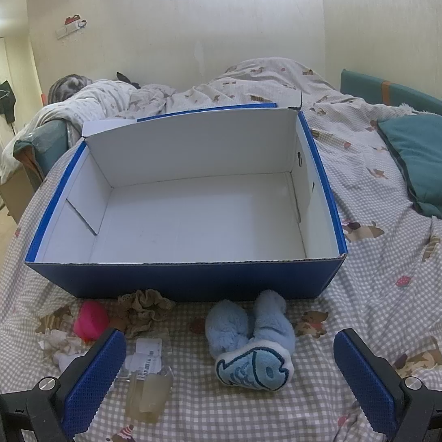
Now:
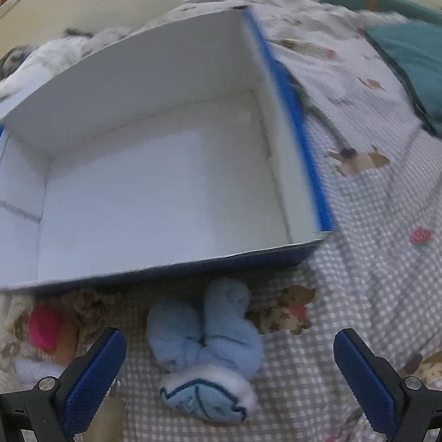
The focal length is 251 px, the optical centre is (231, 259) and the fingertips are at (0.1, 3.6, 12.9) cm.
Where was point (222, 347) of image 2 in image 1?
[268, 334]
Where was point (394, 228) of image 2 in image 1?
[385, 278]
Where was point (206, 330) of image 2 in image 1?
[255, 324]
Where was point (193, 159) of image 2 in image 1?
[240, 212]
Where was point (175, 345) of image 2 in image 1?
[229, 336]
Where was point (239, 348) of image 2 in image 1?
[280, 336]
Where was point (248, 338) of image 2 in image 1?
[286, 330]
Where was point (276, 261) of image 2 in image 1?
[302, 286]
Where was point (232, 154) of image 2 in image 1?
[272, 216]
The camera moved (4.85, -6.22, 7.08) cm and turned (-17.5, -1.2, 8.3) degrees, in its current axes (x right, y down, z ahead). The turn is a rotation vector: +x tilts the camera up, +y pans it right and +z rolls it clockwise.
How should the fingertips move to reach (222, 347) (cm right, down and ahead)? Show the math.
Same point in image 1: (268, 334)
Lens distortion: small
Corrected for the turn = (268, 334) rotated by (17.5, 1.2, -8.3) degrees = (277, 249)
Disparity in y = 249 - 347 = -98 px
Pixels from centre = 249 - 259 = -10 px
Depth = (focal length × move down - pixels from centre × move ahead) / disparity = (251 × (-6.22) - (-10) × 7.08) / (-98) = (-1561.22 - (-70.8)) / (-98) = -1490.42 / (-98) = 15.2 cm
Right of the camera ≈ -0.6 cm
Down from the camera ≈ 5.6 cm
From the fingertips = (right, down, depth) - fingertips = (-0.6, 5.6, 15.2) - (0.1, 3.6, 12.9) = (-0.7, 2.0, 2.3) cm
Would closing now pinch that exact spot? no
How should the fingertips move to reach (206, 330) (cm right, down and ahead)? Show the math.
Same point in image 1: (255, 324)
Lens distortion: small
Corrected for the turn = (255, 324) rotated by (17.5, 1.2, -8.3) degrees = (263, 242)
Disparity in y = 242 - 330 = -88 px
Pixels from centre = 242 - 259 = -17 px
Depth = (focal length × move down - pixels from centre × move ahead) / disparity = (251 × (-6.22) - (-17) × 7.08) / (-88) = (-1561.22 - (-120.36)) / (-88) = -1440.86 / (-88) = 16.4 cm
Right of the camera ≈ -1.7 cm
Down from the camera ≈ 4.8 cm
From the fingertips = (right, down, depth) - fingertips = (-1.7, 4.8, 16.4) - (0.1, 3.6, 12.9) = (-1.8, 1.2, 3.5) cm
Would closing now pinch that exact spot? no
